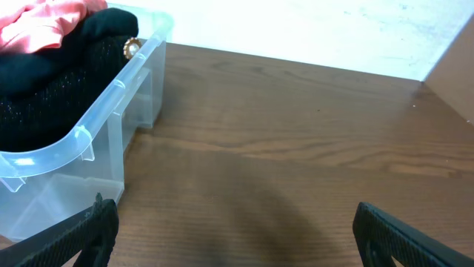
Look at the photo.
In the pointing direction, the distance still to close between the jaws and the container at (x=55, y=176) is 6 cm.
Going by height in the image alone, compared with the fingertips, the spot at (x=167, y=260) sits lower.
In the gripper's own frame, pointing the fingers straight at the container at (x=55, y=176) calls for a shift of 12 cm left and 2 cm down.
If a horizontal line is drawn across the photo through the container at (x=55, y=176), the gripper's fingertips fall below it.
